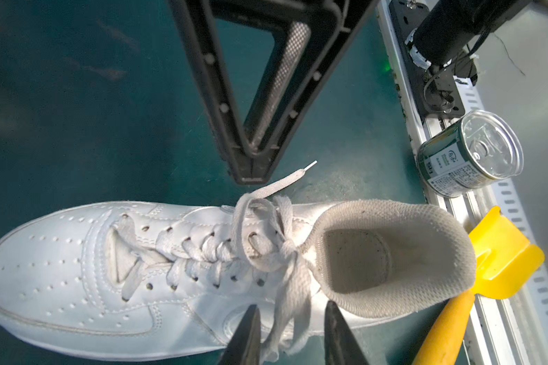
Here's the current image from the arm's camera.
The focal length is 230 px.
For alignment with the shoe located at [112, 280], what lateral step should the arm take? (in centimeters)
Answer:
9.5 cm to the left
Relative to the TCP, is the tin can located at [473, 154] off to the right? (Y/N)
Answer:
Y
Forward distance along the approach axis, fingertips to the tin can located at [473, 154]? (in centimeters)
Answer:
15.0 cm
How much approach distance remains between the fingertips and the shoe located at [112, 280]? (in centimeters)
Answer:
2.9 cm
